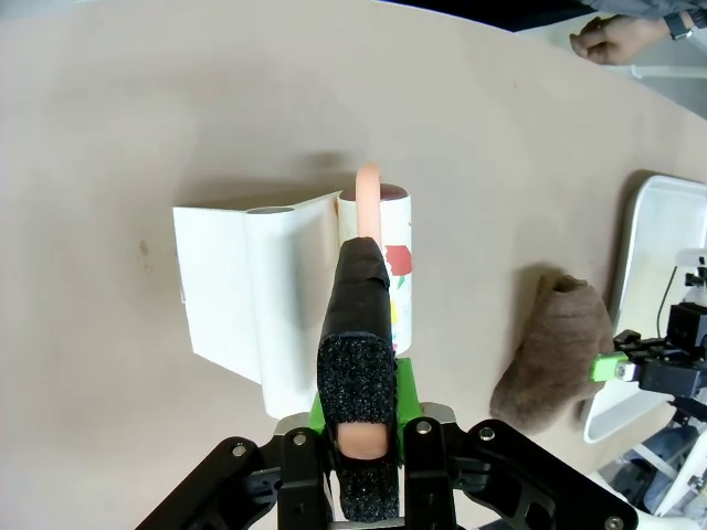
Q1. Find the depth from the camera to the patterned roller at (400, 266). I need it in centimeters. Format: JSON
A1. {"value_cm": 23.6}

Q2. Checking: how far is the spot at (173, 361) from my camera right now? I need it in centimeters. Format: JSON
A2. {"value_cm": 26.8}

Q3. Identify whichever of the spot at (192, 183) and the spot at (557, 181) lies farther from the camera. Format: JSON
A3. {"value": "spot at (557, 181)"}

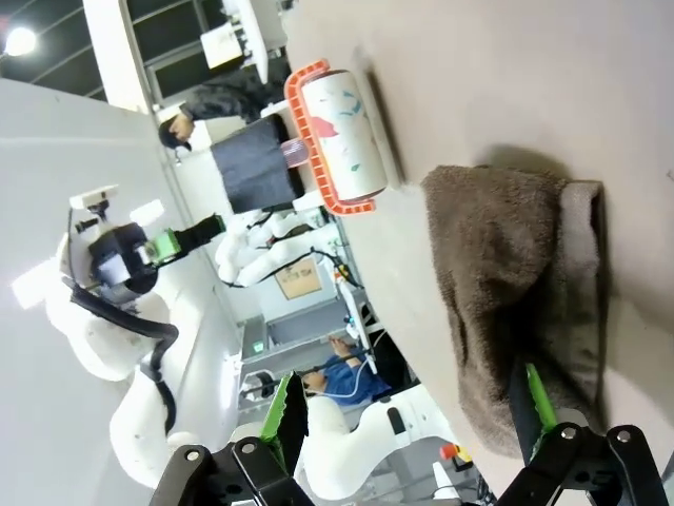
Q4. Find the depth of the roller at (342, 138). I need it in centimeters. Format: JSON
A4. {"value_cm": 28.6}

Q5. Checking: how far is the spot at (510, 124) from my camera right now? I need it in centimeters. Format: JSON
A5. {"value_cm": 15.0}

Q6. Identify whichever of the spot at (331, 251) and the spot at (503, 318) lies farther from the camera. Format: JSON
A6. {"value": "spot at (331, 251)"}

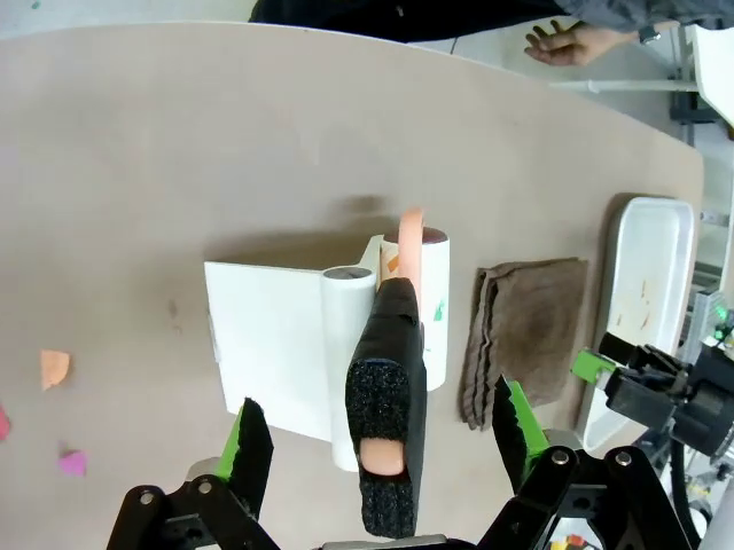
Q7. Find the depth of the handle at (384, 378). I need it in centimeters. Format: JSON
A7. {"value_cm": 12.5}

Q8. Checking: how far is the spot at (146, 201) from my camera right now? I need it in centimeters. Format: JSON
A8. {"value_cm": 20.7}

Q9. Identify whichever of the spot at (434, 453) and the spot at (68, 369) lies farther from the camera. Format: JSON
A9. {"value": "spot at (434, 453)"}

